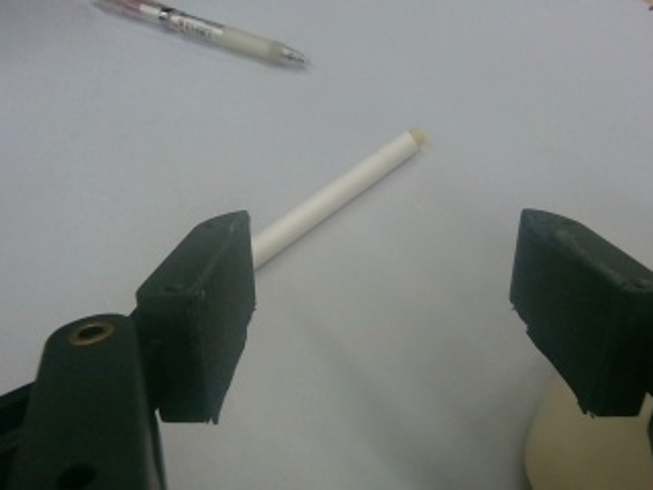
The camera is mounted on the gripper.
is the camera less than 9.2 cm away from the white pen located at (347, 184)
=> no
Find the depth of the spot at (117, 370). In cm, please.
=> approximately 6.3 cm
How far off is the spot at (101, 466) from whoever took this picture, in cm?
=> approximately 4.9 cm
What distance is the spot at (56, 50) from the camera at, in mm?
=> approximately 270 mm
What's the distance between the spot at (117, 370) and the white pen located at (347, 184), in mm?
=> approximately 160 mm
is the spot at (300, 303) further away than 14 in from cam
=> no
